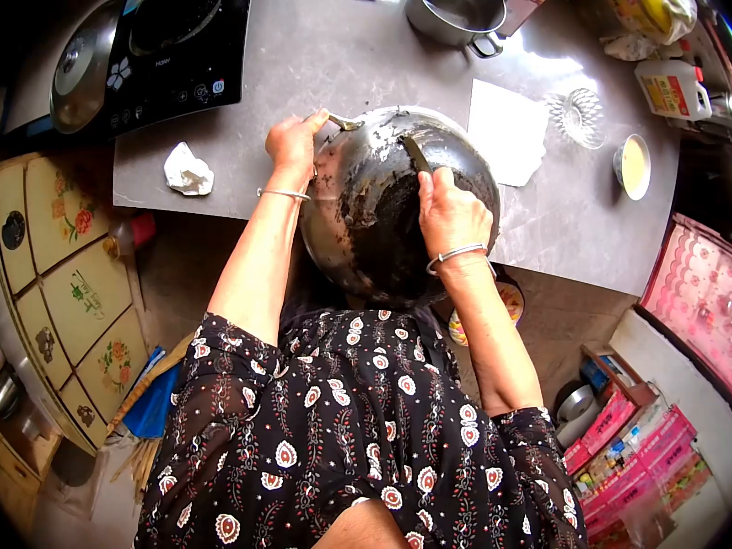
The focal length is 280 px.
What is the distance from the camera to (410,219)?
0.34 metres

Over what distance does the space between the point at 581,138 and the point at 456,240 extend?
0.45 m

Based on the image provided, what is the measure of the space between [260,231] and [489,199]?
0.973 feet

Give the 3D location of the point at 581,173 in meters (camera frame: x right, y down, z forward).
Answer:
(0.462, -0.216, 0.447)

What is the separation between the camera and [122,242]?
30.97 inches

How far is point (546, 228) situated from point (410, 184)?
357mm

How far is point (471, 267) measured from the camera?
0.900 feet

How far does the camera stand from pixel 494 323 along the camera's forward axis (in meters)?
0.27

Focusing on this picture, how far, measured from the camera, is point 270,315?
27.9 cm

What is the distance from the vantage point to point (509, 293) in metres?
0.86

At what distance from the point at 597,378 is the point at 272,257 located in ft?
8.69

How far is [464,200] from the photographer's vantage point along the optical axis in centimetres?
26.5

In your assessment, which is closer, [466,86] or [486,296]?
[486,296]

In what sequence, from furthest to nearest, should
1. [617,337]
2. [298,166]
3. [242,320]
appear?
[617,337], [298,166], [242,320]

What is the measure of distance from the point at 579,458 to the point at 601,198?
2.18 m

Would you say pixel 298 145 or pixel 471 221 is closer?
pixel 471 221

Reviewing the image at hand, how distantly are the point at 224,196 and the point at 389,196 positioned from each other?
278 millimetres

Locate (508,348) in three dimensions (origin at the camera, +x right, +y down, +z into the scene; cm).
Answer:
(15.2, 8.0, 26.9)

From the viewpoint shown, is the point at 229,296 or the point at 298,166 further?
the point at 298,166

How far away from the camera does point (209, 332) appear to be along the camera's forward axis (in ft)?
0.75

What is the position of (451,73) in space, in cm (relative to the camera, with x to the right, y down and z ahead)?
(13.8, -32.5, 35.7)

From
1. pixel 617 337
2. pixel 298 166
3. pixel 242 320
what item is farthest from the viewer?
pixel 617 337

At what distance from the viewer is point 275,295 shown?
28.9cm
